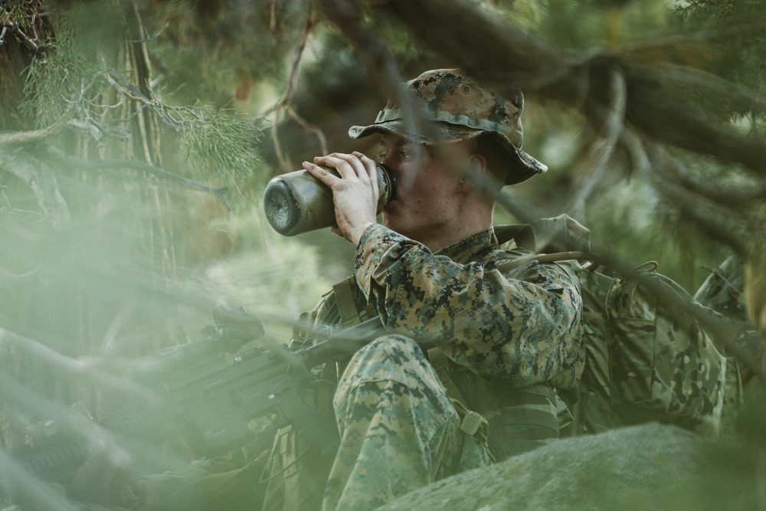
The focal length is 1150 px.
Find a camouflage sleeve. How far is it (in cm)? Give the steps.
Position in the image: (474, 309)
Edges: (356, 264), (578, 347)
Apparent size = √((578 - 356)² + (347 - 264)²) = 237 px
Real size ≈ 33.8 cm
Distance = focal length · real size / apparent size = 1150 · 33.8 / 237 = 164.0 cm
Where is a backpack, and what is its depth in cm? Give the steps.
Position in the image: (638, 345)
Edges: (552, 219), (705, 434)
Apparent size = √((705 - 552)² + (434 - 219)²) = 264 px
Real size ≈ 39.5 cm
Distance = focal length · real size / apparent size = 1150 · 39.5 / 264 = 172.1 cm
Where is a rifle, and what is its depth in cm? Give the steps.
Position in the image: (211, 397)
Edges: (18, 462), (382, 330)
Apparent size = √((382 - 18)² + (462 - 330)²) = 387 px
Real size ≈ 61.6 cm
Distance = focal length · real size / apparent size = 1150 · 61.6 / 387 = 183.0 cm
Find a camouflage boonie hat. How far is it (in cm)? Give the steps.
Position in the image: (460, 118)
Edges: (388, 101), (546, 167)
Apparent size = √((546 - 388)² + (167 - 101)²) = 171 px
Real size ≈ 28.5 cm
Distance = focal length · real size / apparent size = 1150 · 28.5 / 171 = 191.7 cm
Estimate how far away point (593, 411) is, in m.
1.785
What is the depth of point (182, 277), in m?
2.458
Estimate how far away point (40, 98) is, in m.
2.219
